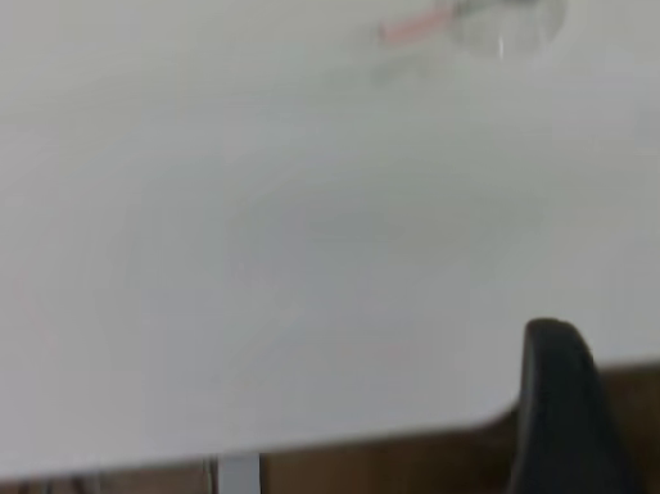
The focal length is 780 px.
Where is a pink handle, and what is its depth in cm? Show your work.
Pixel: (411, 28)
Endpoints: (380, 37), (453, 16)
Size in the image = √((453 − 380)² + (37 − 16)²) = 76 px
Actual size ≈ 5.4 cm
Distance = focal length × actual size / size in the image = 780 × 5.4 / 76 = 55.4 cm
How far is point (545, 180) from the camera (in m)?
0.505
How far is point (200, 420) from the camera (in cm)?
44.6
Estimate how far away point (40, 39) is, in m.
0.544
